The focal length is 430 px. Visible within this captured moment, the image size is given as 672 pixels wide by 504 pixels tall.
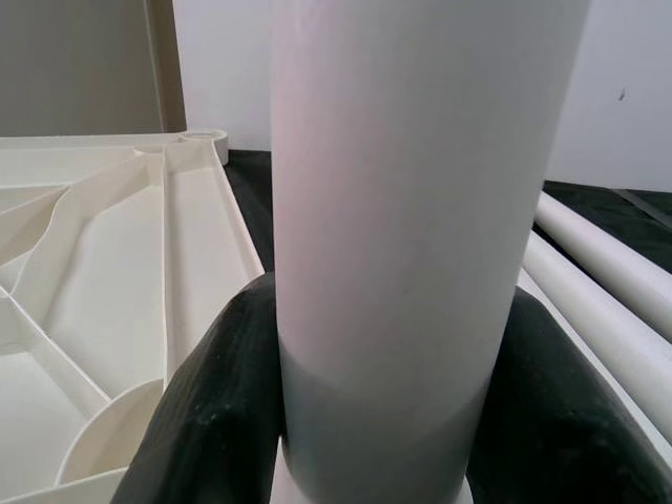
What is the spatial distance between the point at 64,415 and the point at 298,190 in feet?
0.46

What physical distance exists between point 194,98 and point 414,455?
51.2 centimetres

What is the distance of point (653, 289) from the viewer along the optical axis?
228 millimetres

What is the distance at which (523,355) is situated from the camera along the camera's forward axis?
6.0 cm

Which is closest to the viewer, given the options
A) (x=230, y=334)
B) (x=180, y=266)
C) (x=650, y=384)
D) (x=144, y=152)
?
(x=230, y=334)

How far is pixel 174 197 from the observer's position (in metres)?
0.33

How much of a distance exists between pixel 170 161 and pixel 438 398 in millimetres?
396

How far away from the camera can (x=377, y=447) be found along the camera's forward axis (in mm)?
62

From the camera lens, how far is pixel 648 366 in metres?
0.16

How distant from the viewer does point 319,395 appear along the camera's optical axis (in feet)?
0.20

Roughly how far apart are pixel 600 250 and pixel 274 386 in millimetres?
281

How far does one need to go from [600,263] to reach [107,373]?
0.28 m

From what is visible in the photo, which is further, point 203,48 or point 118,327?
point 203,48

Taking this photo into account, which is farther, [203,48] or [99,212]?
[203,48]

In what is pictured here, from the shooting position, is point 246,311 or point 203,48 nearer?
point 246,311

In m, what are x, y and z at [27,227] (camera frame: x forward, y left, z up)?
(0.284, 0.209, 0.014)

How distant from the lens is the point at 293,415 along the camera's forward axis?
0.220ft

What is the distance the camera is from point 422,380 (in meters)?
0.06

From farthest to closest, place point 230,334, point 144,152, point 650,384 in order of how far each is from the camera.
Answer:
point 144,152, point 650,384, point 230,334

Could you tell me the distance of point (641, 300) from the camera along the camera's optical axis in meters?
0.23

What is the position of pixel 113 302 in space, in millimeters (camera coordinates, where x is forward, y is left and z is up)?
(209, 110, -27)

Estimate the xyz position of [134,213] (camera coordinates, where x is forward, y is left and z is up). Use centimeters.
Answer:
(31.2, 14.9, 2.5)

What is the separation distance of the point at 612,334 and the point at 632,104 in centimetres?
37.5
